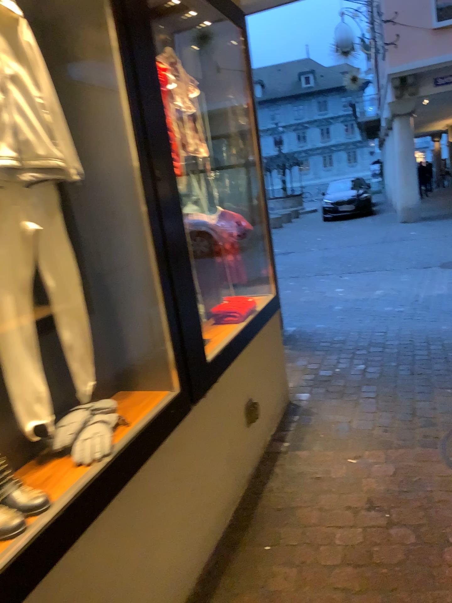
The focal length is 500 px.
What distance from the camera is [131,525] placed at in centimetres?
137

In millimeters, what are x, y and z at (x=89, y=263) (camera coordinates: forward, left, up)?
(1594, 434, 99)

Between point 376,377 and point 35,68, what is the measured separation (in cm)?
269

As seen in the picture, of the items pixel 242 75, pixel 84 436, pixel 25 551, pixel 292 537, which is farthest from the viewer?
pixel 242 75

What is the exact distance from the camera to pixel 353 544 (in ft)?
5.92

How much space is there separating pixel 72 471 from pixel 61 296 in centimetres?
50

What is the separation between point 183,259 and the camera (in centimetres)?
177

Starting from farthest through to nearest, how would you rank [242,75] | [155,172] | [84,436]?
[242,75] → [155,172] → [84,436]

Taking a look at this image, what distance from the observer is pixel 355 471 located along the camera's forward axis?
2246 mm

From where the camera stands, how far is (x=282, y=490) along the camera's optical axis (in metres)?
2.19

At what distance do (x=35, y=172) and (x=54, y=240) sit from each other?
20cm

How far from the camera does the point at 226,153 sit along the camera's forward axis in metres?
3.99

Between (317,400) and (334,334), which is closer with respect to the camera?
(317,400)

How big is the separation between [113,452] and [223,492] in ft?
2.67

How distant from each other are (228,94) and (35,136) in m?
2.82

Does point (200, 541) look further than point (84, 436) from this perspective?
Yes

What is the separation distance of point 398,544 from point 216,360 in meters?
0.93

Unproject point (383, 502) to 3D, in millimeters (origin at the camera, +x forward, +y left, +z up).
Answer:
(2006, -640, -834)

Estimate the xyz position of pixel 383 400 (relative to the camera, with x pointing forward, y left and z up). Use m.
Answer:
(2.91, -0.93, -0.62)

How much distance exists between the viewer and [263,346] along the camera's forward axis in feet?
8.28

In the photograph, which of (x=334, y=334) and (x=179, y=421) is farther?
(x=334, y=334)

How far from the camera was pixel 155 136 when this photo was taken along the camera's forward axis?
5.54 feet

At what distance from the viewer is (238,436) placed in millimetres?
2182
